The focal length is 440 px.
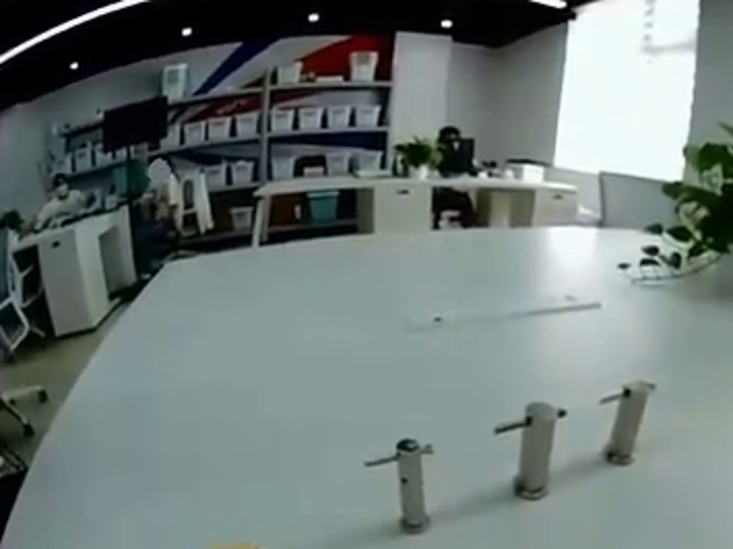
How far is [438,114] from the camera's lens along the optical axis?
541.9 centimetres

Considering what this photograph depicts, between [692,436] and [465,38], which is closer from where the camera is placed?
[692,436]

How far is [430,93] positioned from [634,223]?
439.9 centimetres

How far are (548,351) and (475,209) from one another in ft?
12.434

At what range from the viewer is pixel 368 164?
521.1 cm

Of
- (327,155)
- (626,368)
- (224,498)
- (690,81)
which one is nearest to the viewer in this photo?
(224,498)

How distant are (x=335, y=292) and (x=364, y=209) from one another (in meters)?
2.753

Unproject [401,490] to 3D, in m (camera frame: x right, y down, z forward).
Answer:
(0.015, 0.119, 0.223)

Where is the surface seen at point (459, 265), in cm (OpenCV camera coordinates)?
(17.3, -1.8, 80.9)

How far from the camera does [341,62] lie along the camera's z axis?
526.8 cm

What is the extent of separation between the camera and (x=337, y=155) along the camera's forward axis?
516.0 cm

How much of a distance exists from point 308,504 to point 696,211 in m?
0.884

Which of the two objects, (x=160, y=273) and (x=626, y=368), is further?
(x=160, y=273)

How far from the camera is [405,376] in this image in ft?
1.363

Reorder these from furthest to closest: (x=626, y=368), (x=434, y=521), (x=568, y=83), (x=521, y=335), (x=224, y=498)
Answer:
(x=568, y=83), (x=521, y=335), (x=626, y=368), (x=224, y=498), (x=434, y=521)

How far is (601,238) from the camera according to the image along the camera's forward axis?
3.720ft

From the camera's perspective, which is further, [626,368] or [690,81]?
[690,81]

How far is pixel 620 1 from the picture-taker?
3.088 m

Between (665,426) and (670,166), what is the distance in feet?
10.844

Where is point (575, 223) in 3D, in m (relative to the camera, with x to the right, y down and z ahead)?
(1.653, -0.461, 3.261)

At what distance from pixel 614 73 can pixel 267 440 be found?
4.218m

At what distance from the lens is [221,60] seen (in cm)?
505.2

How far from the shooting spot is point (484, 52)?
17.716ft
